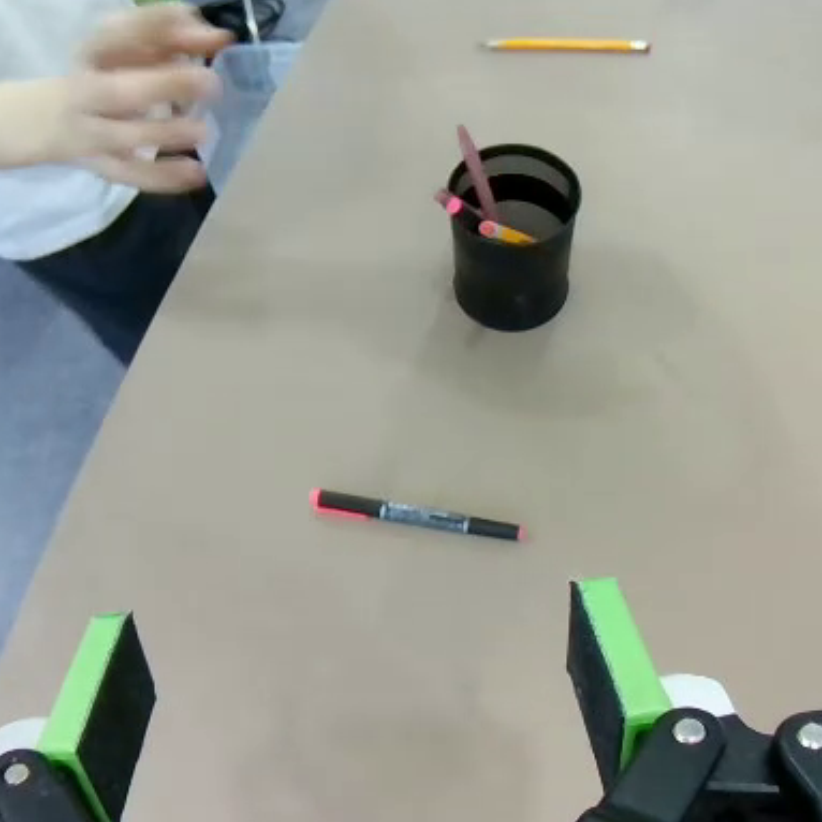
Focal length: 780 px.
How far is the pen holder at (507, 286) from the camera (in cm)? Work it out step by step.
Real size ≈ 12.5 cm
Edge pixels: (499, 329), (524, 147)
Size in pixels = √((524 - 499)² + (329 - 147)²) = 184 px
Distance from the camera = focal length × real size / size in pixels = 780 × 12.5 / 184 = 53.0 cm
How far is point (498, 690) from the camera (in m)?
0.430
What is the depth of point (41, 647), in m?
0.487
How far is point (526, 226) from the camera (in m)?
0.511
